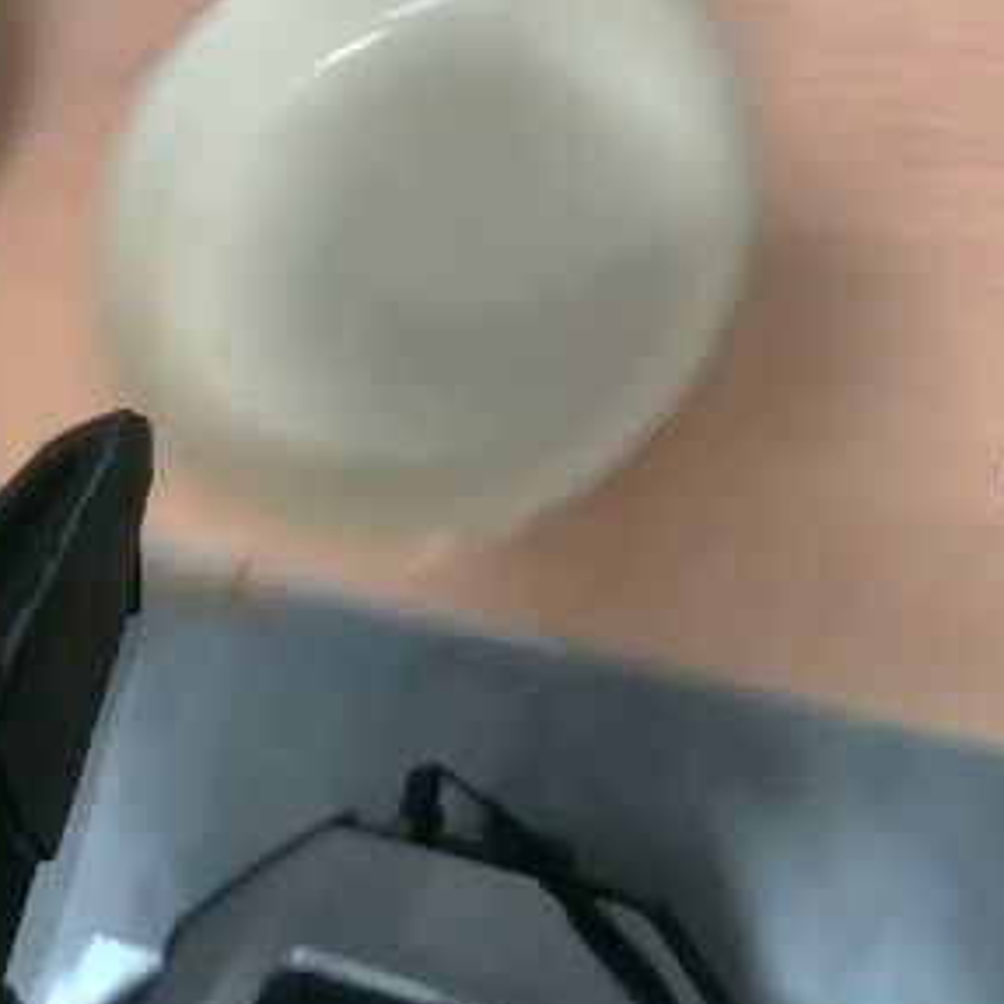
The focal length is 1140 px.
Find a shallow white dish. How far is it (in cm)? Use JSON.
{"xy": [428, 190], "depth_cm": 25.9}
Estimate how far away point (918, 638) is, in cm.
20.9
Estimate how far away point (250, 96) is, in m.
0.27
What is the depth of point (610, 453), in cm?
22.9
